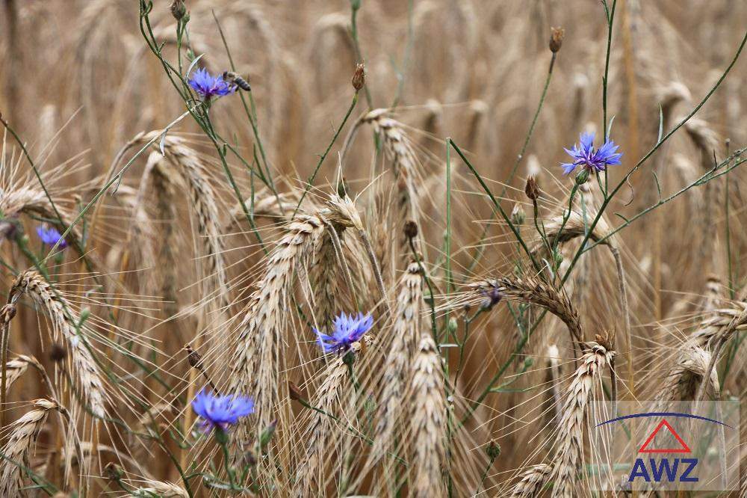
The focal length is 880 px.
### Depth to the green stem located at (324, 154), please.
approximately 0.467 meters

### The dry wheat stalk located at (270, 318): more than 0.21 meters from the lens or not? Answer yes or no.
yes

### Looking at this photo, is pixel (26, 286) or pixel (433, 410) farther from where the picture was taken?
pixel (26, 286)

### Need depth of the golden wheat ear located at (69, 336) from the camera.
approximately 0.450 meters

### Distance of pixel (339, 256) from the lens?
approximately 0.470 meters

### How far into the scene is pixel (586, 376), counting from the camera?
approximately 0.430 meters

